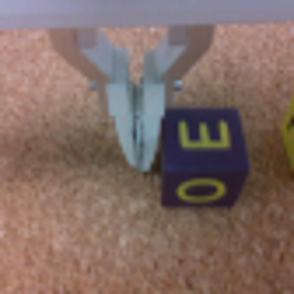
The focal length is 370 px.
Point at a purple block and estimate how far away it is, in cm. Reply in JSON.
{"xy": [204, 159], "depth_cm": 15.3}
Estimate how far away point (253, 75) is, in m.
0.230
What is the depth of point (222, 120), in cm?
16.4
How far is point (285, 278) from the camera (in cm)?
15.9
